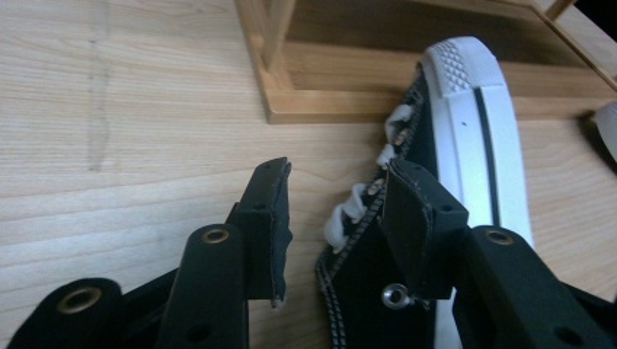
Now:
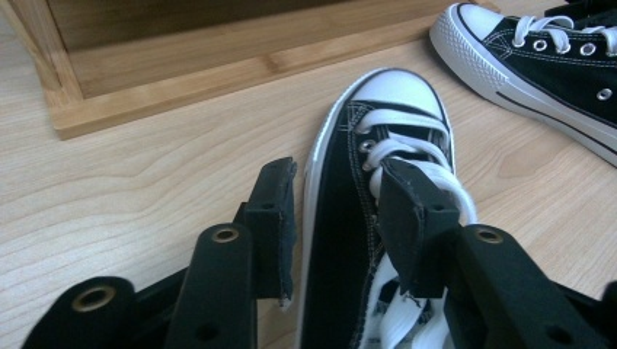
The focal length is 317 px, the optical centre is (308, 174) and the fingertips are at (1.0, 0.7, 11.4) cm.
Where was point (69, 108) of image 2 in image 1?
[282, 94]
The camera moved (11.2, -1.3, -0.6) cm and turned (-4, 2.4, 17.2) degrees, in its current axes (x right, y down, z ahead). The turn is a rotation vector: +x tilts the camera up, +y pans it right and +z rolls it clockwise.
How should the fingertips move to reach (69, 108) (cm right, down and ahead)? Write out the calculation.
In image 1: (282, 94)
Lens distortion: small
Corrected for the turn = (282, 94) rotated by (4, -2.4, -17.2) degrees = (242, 83)
Disparity in x = 242 - 69 = 173 px
Pixels from centre = 242 - 308 = -66 px
Depth = (focal length × move right - pixels from centre × move ahead) / disparity = (317 × 11.2 - (-66) × (-0.6)) / 173 = (3550.4 - 39.6) / 173 = 3510.8 / 173 = 20.3 cm
Right of the camera ≈ -15.5 cm
Down from the camera ≈ -4.3 cm
Offset = (right, down, depth) - fingertips = (-15.5, -4.3, 20.3) - (1.0, 0.7, 11.4) = (-16.5, -5.0, 8.9) cm
Would closing now pinch that exact spot? no
